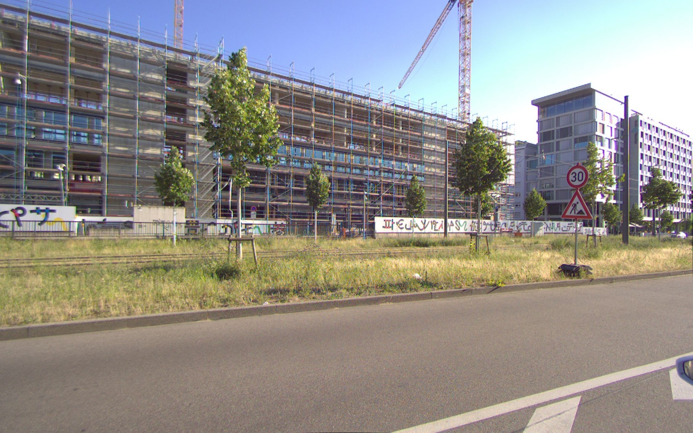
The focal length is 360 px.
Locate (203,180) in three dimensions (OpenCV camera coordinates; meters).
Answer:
(-17.19, -4.42, 41.88)

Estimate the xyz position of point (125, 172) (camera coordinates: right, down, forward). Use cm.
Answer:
(-2310, -460, 3669)

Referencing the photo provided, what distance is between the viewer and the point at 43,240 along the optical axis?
19948 millimetres

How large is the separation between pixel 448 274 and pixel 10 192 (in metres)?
41.5

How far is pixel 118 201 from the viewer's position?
124 feet

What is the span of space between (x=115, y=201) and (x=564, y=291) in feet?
138

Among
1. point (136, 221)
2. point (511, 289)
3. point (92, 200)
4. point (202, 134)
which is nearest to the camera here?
point (511, 289)

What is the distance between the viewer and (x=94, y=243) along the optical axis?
2010 cm

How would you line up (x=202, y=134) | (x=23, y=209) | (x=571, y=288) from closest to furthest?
(x=571, y=288) → (x=202, y=134) → (x=23, y=209)

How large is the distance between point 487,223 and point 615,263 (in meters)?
50.9

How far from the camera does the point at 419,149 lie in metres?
62.3

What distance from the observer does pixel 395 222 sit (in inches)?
1950

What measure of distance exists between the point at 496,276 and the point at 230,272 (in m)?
6.29

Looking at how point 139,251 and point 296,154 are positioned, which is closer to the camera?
point 139,251

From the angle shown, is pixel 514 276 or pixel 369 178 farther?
pixel 369 178

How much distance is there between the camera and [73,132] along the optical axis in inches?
1443

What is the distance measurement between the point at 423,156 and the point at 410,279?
2239 inches

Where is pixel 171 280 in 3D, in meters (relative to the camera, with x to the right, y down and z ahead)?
(-3.96, 1.31, 7.92)

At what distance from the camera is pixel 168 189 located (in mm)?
22275

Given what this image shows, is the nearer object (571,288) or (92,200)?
(571,288)

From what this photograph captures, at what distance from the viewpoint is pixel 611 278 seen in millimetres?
9352

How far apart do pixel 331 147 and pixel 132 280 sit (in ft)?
149

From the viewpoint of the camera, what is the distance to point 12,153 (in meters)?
33.2
